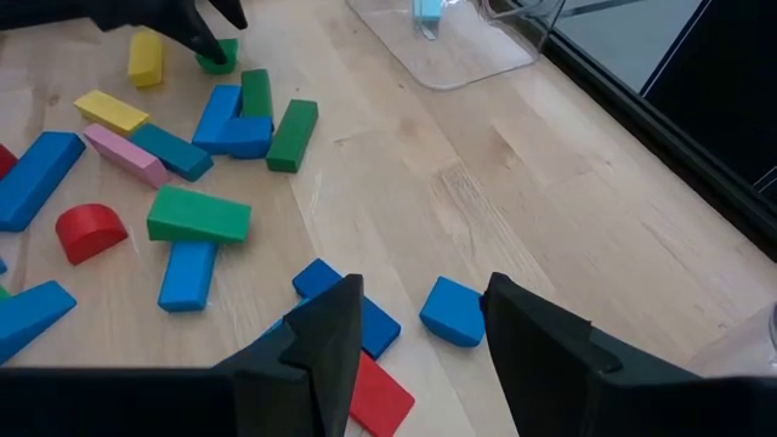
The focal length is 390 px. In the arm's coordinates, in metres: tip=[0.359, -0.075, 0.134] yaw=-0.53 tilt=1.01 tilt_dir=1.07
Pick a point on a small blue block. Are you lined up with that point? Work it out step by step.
Small blue block: at (452, 316)
Going straight down, the gripper lands at: (419, 406)
Offset right in the image ≈ 0.021 m
Offset up in the image ≈ 0.046 m
Image right, in the arm's axes = (cos(yaw), sin(yaw)) = (cos(-0.53), sin(-0.53)) = (0.863, -0.506)
Image up, in the arm's axes = (-sin(yaw), cos(yaw)) = (0.506, 0.863)
Move = offset right × image right + offset up × image up = 0.021 × (0.863, -0.506) + 0.046 × (0.506, 0.863) = (0.041, 0.029) m
Target = tip + move = (0.359, -0.075) + (0.041, 0.029) = (0.400, -0.046) m
Distance to move = √(0.041² + 0.029²) = 0.050 m
Lined up (within 0.02 m)? 0.050 ≥ 0.02, so no
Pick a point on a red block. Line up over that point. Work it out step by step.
Red block: at (90, 228)
Going straight down, the gripper lands at: (419, 406)
Offset right in the image ≈ -0.219 m
Offset up in the image ≈ 0.103 m
Image right, in the arm's axes = (cos(yaw), sin(yaw)) = (cos(-0.53), sin(-0.53)) = (0.863, -0.506)
Image up, in the arm's axes = (-sin(yaw), cos(yaw)) = (0.506, 0.863)
Move = offset right × image right + offset up × image up = -0.219 × (0.863, -0.506) + 0.103 × (0.506, 0.863) = (-0.137, 0.200) m
Target = tip + move = (0.359, -0.075) + (-0.137, 0.200) = (0.222, 0.125) m
Distance to move = √((-0.137)² + 0.200²) = 0.242 m
Lined up to begin with (within 0.02 m)? 0.242 ≥ 0.02, so no
